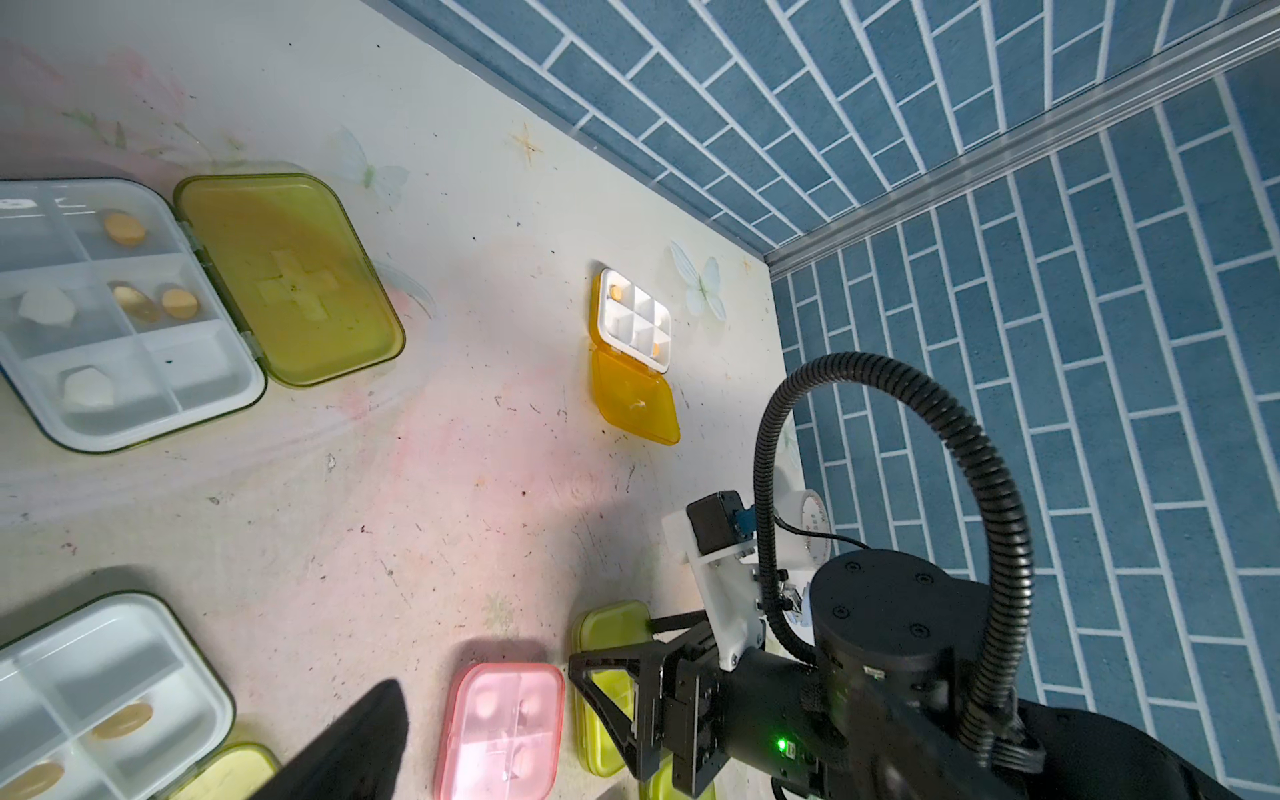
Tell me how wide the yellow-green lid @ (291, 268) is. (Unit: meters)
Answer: 0.072
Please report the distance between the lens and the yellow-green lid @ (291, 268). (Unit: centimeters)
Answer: 23.1
